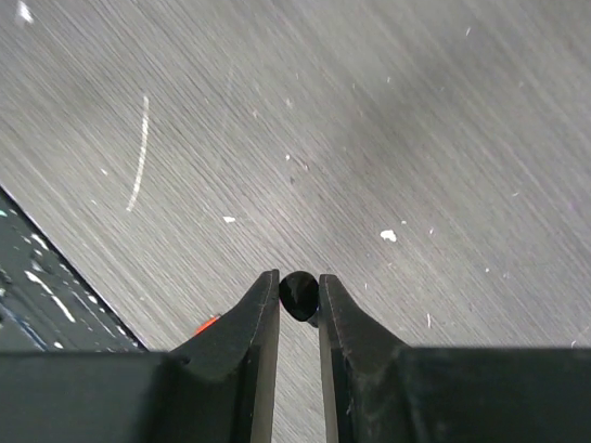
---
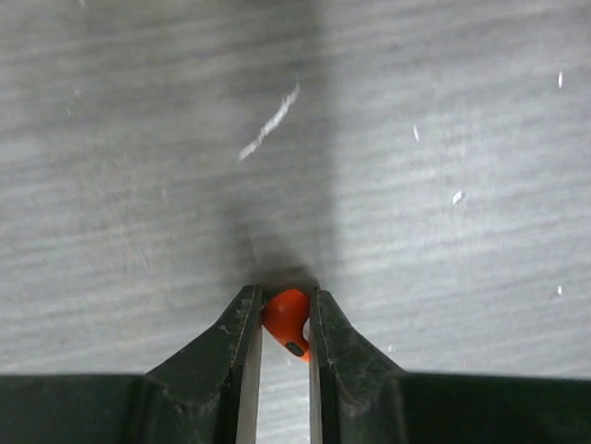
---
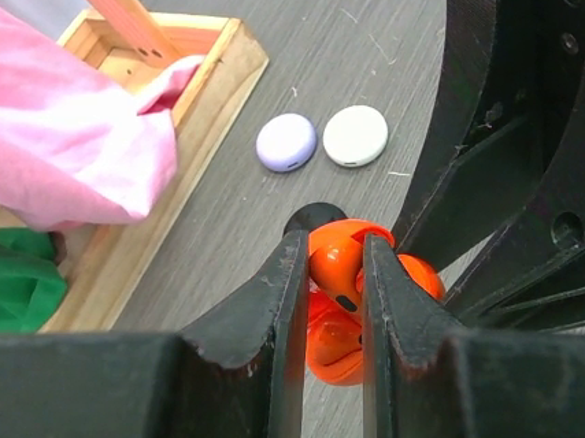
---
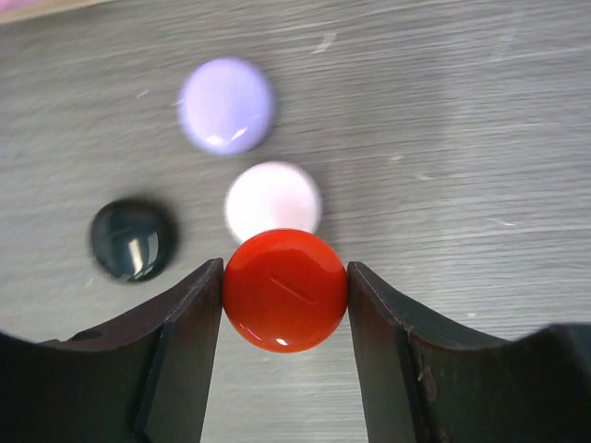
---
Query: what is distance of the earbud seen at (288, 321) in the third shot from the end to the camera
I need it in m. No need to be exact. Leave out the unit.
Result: 0.14
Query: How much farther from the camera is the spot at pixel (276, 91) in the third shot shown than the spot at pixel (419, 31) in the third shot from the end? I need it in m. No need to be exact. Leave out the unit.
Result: 0.35
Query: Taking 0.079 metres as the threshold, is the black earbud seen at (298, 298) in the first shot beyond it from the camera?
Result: yes
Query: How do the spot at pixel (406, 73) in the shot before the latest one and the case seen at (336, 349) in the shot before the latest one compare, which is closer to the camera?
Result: case seen at (336, 349) in the shot before the latest one
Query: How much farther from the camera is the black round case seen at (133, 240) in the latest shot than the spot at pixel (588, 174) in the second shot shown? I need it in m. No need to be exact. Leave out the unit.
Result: 0.05
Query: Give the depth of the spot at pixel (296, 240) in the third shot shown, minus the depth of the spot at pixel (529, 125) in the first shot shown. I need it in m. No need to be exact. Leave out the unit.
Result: -0.12
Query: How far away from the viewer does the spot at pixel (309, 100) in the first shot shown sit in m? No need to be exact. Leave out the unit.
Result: 0.27
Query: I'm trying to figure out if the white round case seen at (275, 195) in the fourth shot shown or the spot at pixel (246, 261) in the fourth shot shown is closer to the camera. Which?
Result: spot at pixel (246, 261) in the fourth shot shown
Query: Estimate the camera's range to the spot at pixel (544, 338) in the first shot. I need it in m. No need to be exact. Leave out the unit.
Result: 0.28
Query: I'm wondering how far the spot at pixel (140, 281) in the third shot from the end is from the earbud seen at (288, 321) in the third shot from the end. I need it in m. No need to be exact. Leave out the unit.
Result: 0.05
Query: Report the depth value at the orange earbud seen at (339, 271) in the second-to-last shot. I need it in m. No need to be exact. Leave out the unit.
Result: 0.14
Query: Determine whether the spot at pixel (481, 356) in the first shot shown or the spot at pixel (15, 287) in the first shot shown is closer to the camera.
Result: spot at pixel (481, 356) in the first shot shown
